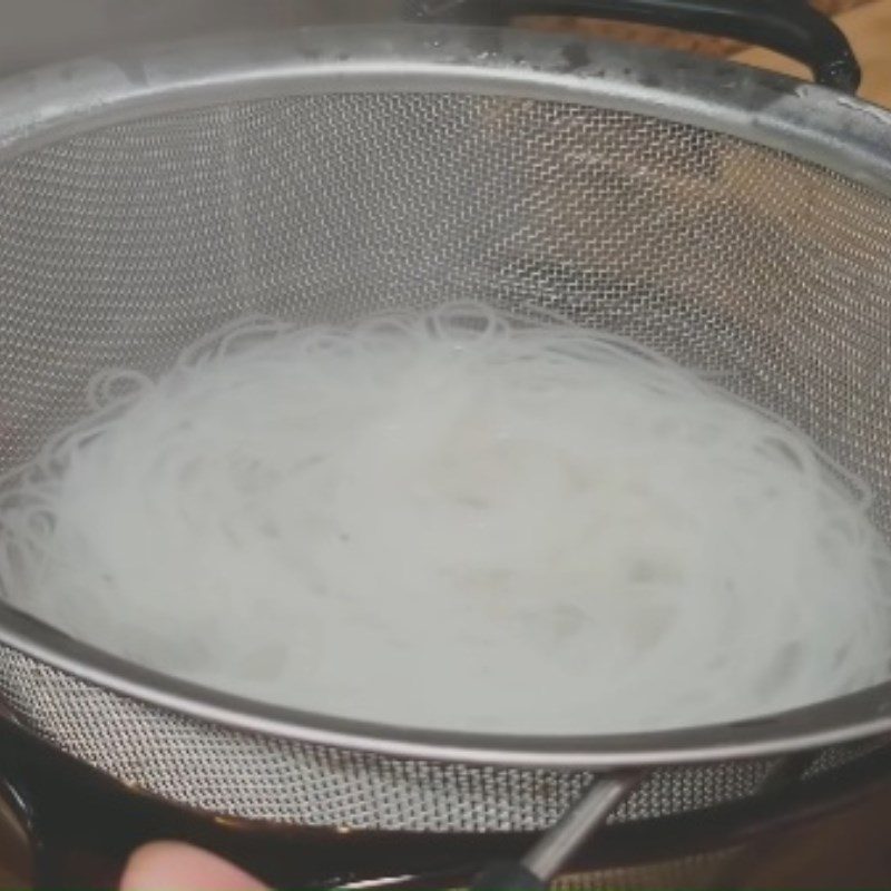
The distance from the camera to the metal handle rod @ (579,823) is 46 centimeters.
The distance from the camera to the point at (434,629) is 59 centimeters.
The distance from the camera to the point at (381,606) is 60 centimeters.
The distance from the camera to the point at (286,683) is 57 centimeters.
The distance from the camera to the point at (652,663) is 59 centimeters.
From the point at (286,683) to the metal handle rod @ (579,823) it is 13 centimeters.
